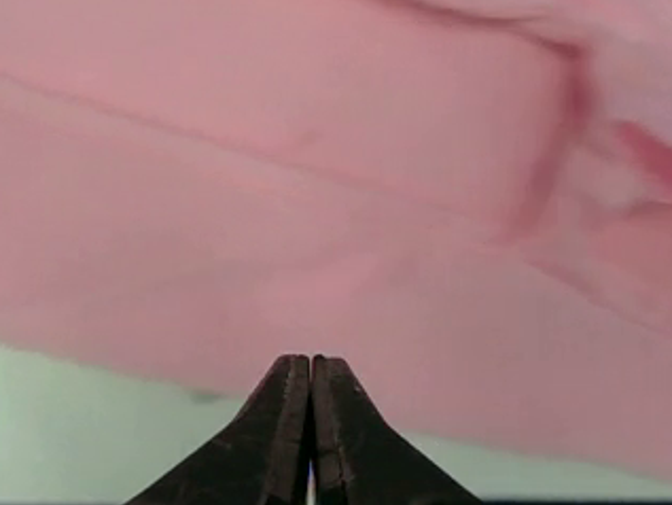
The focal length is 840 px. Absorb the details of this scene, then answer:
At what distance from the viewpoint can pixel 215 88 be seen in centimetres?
28.8

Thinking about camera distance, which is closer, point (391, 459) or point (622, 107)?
point (391, 459)

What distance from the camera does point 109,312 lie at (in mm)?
283

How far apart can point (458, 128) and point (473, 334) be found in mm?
76

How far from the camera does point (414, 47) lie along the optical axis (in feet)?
0.99

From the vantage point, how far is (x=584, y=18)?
1.030 feet

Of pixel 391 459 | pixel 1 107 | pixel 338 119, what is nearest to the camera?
pixel 391 459

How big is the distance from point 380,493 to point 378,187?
0.22m

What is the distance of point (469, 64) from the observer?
30.6cm

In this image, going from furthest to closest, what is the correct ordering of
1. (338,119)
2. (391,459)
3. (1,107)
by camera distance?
(338,119) → (1,107) → (391,459)

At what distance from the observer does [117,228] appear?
0.926 ft

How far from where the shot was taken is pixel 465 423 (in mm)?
313

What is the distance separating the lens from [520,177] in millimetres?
312

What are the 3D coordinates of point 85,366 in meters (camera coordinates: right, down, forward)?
(-0.086, 0.039, 0.283)

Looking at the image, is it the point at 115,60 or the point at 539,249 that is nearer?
the point at 115,60

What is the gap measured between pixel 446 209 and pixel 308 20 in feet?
0.28

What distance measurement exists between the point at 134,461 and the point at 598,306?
18.2cm

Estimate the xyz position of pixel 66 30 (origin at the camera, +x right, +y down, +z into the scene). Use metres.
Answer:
(-0.091, -0.074, 0.278)

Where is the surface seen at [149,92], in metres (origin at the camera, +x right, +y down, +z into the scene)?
(-0.064, -0.055, 0.284)

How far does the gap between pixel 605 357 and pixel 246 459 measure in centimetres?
26.0

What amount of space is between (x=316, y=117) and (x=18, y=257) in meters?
0.11

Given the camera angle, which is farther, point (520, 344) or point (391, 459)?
point (520, 344)

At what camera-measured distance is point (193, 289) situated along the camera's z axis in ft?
0.94
